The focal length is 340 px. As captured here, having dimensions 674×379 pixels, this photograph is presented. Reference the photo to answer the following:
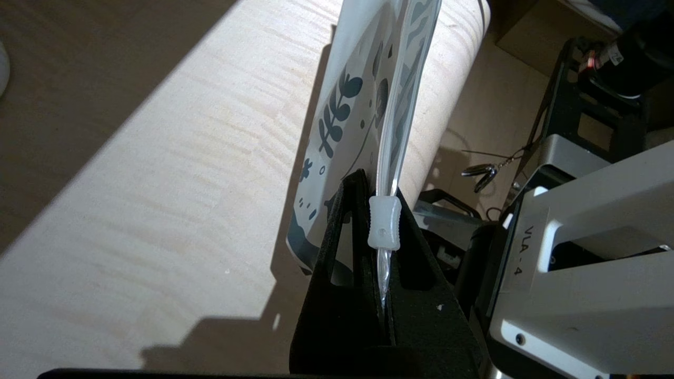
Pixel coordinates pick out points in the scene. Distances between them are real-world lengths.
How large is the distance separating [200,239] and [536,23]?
1389 millimetres

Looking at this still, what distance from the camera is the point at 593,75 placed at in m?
0.472

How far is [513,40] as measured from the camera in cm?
127.4

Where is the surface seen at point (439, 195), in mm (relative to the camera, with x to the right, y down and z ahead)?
(253, 2, 849)

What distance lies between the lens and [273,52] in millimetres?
274

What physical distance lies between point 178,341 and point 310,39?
24.3 centimetres

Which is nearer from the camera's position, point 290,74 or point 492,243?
point 290,74

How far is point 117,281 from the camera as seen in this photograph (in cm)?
19.2

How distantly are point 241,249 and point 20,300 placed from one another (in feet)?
0.368

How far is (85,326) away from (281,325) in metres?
0.104

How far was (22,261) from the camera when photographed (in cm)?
18.1

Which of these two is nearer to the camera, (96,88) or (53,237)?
(53,237)

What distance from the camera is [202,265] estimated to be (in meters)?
0.207

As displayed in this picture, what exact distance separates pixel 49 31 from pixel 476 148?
45.51 inches

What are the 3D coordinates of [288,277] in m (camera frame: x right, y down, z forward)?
(-0.031, 0.053, 0.220)

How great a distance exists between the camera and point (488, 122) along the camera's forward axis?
4.004 feet

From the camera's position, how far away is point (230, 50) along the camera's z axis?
263mm

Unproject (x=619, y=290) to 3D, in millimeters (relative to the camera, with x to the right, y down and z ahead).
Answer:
(206, 70, 249)

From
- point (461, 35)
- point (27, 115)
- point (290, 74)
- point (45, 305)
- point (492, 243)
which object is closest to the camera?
point (45, 305)

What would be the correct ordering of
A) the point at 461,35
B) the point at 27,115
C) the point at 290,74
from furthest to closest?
the point at 461,35
the point at 290,74
the point at 27,115

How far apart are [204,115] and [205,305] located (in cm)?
12.8

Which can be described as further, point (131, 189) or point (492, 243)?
point (492, 243)

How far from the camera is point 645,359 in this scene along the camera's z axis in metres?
0.290
